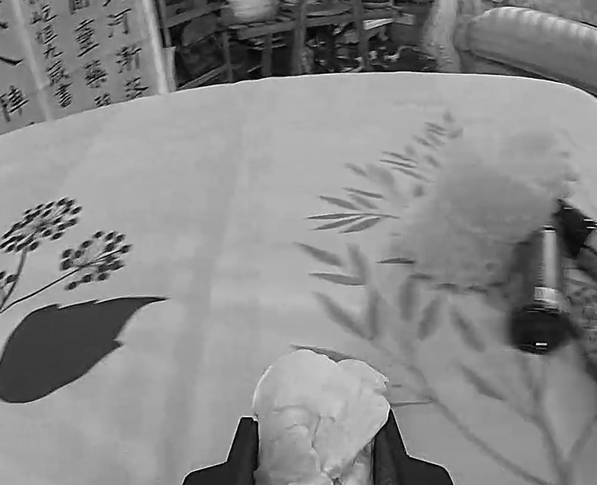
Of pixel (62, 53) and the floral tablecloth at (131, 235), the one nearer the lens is the floral tablecloth at (131, 235).
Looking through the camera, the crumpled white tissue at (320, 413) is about 10cm away.
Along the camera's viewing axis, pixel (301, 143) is 29cm out.
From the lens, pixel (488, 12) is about 144cm away.
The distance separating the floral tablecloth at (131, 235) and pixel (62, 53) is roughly 89cm.
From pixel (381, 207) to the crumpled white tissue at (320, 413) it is 15cm.
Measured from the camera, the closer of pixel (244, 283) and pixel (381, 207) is pixel (244, 283).
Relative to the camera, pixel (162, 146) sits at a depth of 31cm.
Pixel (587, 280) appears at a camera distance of 18cm.
